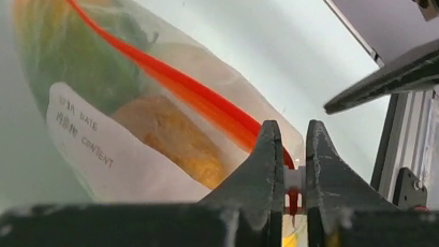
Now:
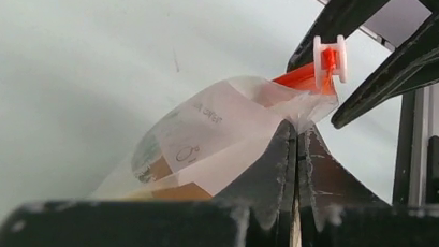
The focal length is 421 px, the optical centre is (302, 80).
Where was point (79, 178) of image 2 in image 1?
[72, 192]
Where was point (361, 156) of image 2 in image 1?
hidden
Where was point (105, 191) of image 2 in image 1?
hidden
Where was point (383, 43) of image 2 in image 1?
[376, 57]
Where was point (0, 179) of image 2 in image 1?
out of view
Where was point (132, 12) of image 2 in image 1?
out of view
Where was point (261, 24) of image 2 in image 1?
[272, 24]
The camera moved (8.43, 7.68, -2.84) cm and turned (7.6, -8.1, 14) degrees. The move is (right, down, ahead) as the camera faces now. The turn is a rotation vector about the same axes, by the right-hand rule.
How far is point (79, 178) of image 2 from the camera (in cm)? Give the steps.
In image 1: (72, 192)
Lens distortion: small
Corrected for the turn = (72, 192) rotated by (-7.6, 8.1, -14) degrees = (173, 291)
Disparity in y = 291 - 178 = 113 px
Pixels from centre = 291 - 80 = 211 px
Depth = (focal length * move down - pixels from centre * move ahead) / disparity = (421 * 7.68 - 211 * (-2.84)) / 113 = (3233.28 - (-599.24)) / 113 = 3832.52 / 113 = 33.9 cm
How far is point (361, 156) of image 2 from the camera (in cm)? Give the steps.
In image 1: hidden, so can't triangulate
Depth by eye ≈ 52.3 cm
